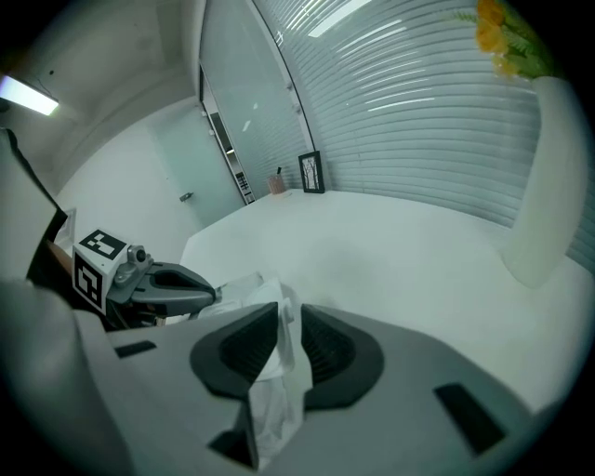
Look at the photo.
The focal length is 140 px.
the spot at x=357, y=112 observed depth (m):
0.29
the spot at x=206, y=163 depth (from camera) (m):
1.83
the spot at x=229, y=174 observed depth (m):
2.06
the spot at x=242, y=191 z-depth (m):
2.28
